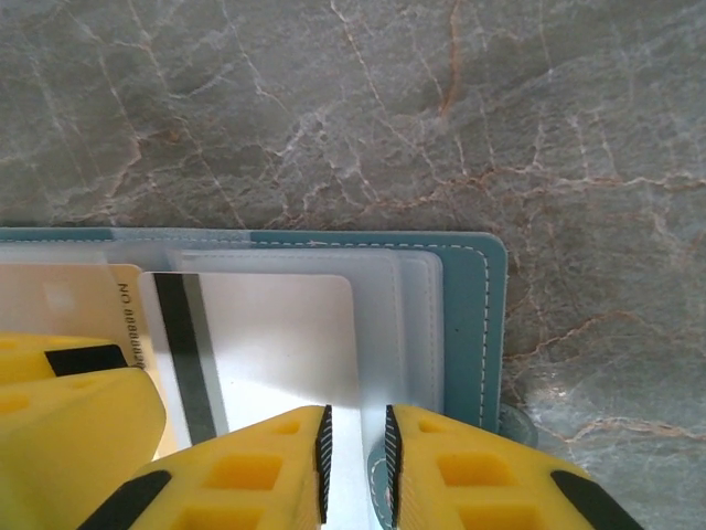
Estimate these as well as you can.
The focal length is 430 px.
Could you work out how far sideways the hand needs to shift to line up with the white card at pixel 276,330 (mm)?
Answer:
20 mm left.
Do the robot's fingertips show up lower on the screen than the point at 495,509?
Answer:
No.
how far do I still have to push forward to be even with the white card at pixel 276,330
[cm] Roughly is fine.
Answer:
2 cm.
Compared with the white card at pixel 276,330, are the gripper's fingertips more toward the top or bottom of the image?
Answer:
Bottom.
